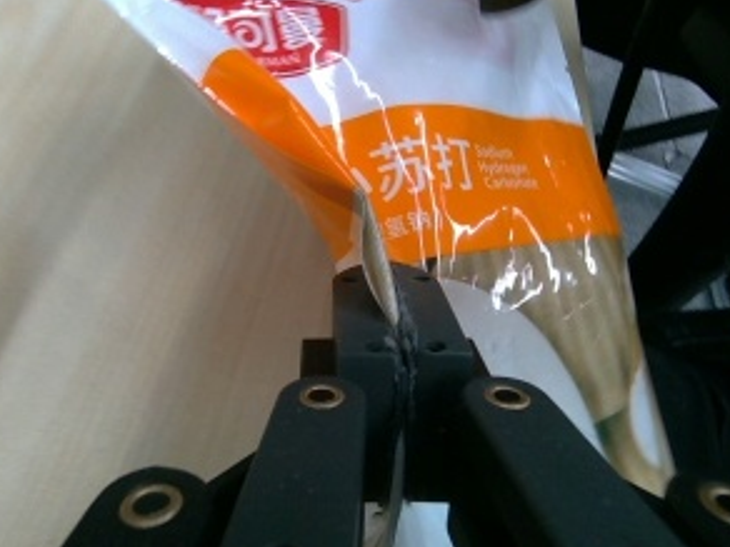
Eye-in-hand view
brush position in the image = not in view
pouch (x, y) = column 466, row 163
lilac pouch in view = no
